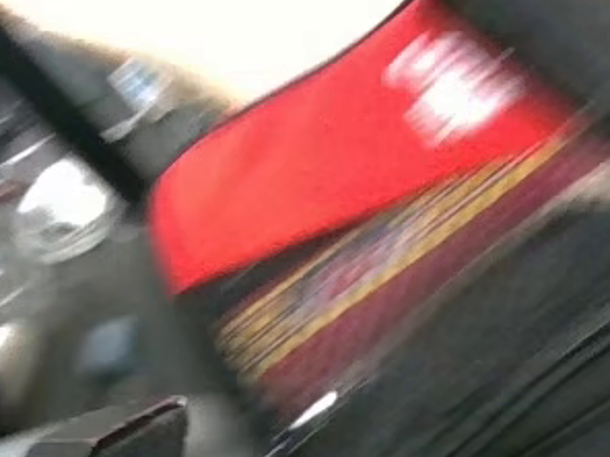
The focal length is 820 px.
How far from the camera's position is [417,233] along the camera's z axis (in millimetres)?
185

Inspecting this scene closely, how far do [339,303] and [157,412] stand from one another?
0.092 meters

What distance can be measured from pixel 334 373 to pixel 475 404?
0.033 metres

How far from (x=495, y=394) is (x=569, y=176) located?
5.0cm

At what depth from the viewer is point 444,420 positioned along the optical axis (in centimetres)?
16.8

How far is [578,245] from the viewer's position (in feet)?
0.548

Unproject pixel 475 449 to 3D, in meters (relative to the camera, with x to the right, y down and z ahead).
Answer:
(0.036, 0.046, 0.165)

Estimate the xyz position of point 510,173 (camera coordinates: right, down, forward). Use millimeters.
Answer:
(46, -12, 180)

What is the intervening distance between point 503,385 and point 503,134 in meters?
0.058

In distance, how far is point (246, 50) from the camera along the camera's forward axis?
278 millimetres

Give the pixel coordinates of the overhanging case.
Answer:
(390,184)

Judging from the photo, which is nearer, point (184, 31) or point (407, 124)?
point (407, 124)

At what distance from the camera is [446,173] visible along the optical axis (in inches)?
7.42

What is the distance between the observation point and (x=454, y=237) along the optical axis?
181mm

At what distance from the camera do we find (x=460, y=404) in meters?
0.168

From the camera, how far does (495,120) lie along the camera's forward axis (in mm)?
188

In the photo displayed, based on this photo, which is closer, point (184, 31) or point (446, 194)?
point (446, 194)
